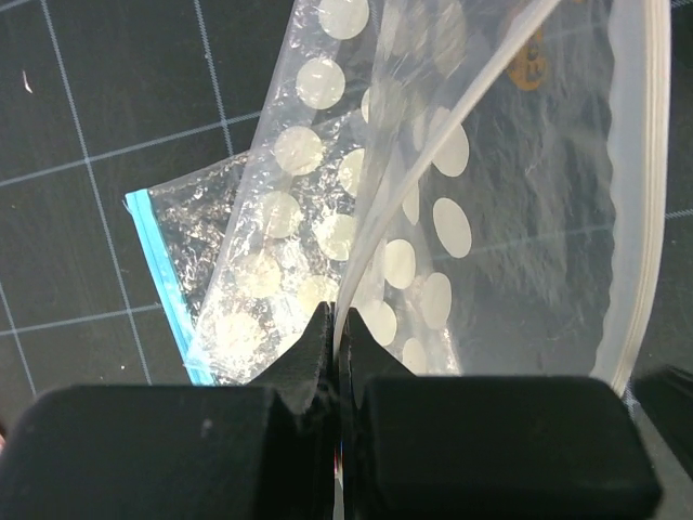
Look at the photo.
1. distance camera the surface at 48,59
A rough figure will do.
28 cm
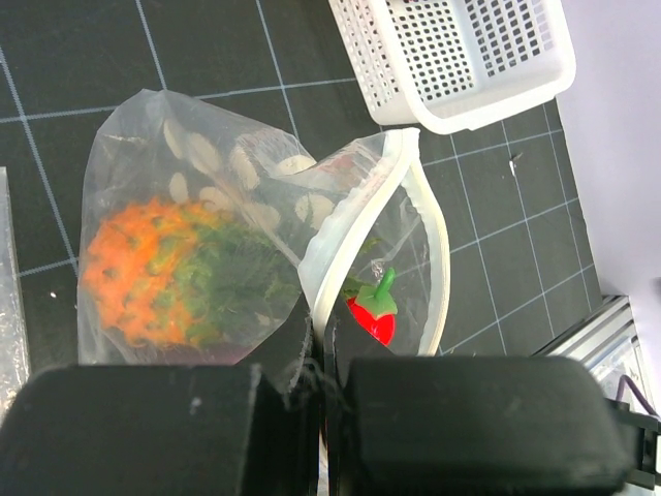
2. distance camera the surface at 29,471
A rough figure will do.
3 cm
